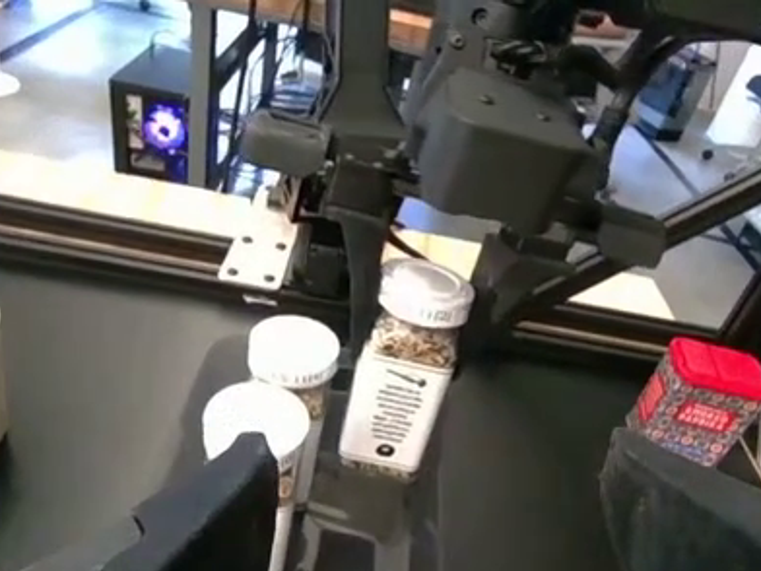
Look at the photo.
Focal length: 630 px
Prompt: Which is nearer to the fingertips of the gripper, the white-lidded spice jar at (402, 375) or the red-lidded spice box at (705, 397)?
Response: the white-lidded spice jar

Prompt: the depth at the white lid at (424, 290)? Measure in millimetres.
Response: approx. 284 mm

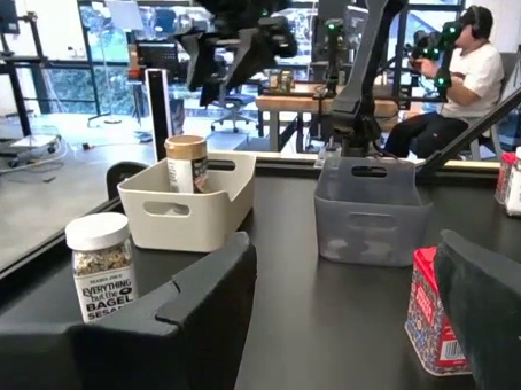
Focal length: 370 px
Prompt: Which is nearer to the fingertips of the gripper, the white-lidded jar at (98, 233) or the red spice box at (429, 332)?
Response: the red spice box

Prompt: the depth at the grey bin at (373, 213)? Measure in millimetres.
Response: approx. 461 mm

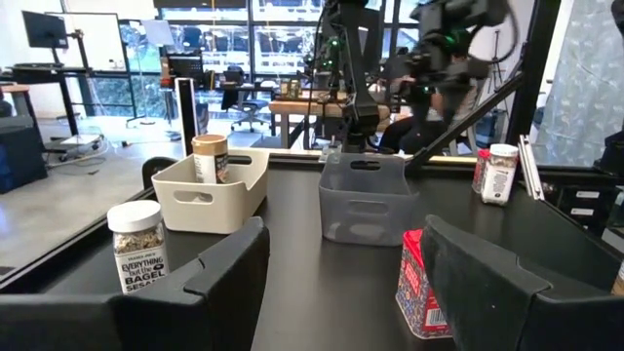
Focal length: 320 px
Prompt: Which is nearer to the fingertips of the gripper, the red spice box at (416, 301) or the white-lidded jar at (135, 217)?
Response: the red spice box

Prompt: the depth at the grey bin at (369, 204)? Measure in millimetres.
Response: approx. 468 mm

